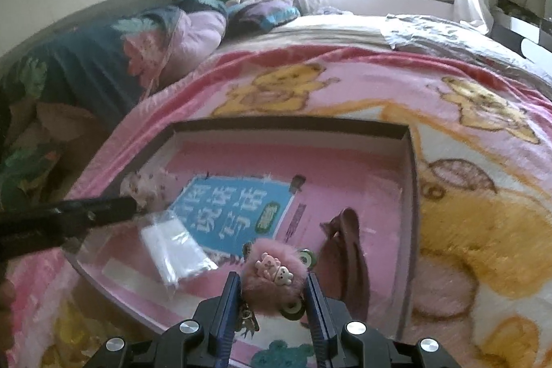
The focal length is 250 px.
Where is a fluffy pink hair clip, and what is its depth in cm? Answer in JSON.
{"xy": [273, 277], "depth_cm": 10.8}
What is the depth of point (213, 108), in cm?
38.8
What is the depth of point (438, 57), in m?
0.39
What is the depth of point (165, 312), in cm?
17.0
